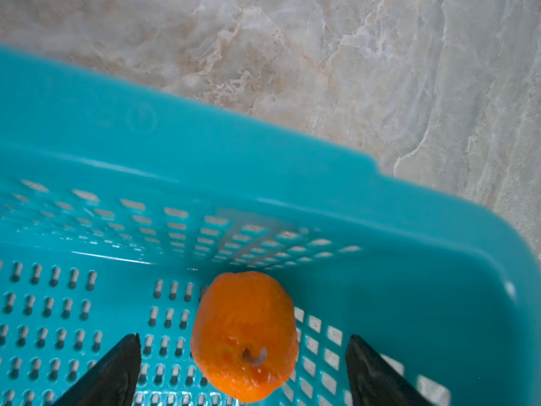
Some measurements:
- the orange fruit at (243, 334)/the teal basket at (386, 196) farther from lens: orange fruit
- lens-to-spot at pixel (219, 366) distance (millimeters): 97
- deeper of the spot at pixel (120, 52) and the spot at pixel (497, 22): spot at pixel (497, 22)
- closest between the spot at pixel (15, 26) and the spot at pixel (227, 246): spot at pixel (227, 246)
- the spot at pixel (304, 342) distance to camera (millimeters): 129
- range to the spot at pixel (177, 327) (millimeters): 131
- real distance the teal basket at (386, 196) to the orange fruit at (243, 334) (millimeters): 81
